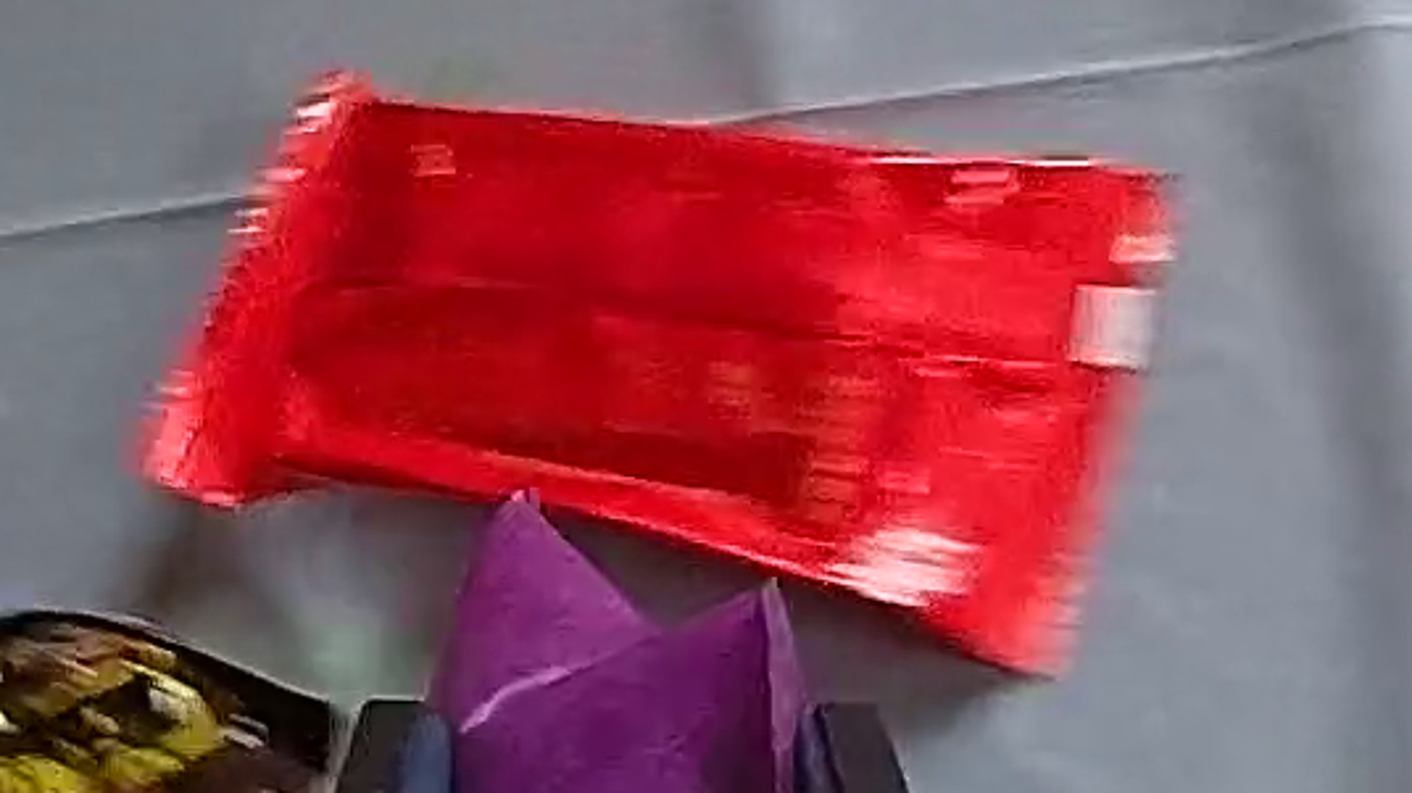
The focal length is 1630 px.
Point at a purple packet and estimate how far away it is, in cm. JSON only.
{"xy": [617, 757], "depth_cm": 11.3}
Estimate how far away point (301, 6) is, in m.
0.248
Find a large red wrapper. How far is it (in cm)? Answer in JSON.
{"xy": [852, 364], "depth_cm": 18.3}
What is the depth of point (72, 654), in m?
0.184
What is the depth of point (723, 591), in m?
0.186
